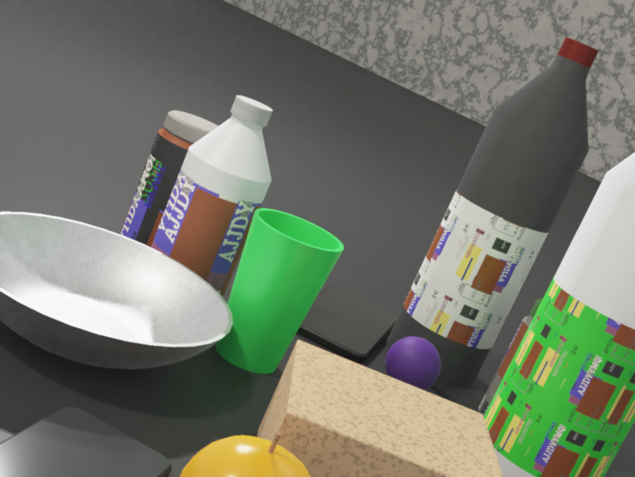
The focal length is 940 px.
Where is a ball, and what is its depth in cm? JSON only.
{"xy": [413, 362], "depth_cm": 75.0}
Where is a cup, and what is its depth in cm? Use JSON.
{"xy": [275, 287], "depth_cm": 66.3}
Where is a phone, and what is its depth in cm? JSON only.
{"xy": [347, 323], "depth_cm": 85.0}
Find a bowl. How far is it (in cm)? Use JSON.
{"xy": [102, 296], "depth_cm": 68.6}
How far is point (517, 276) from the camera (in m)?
0.81
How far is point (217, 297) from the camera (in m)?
0.67
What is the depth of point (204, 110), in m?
1.66
